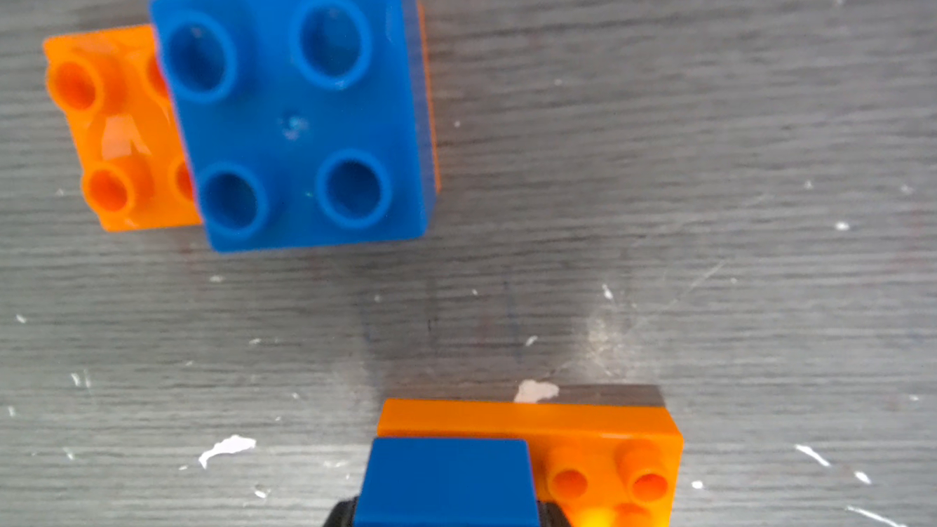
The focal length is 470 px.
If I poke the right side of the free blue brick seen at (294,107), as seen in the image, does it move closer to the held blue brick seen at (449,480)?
No

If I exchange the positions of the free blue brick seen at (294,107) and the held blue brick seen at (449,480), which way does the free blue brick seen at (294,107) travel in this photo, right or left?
Right

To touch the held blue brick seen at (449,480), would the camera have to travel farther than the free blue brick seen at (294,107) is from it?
Yes

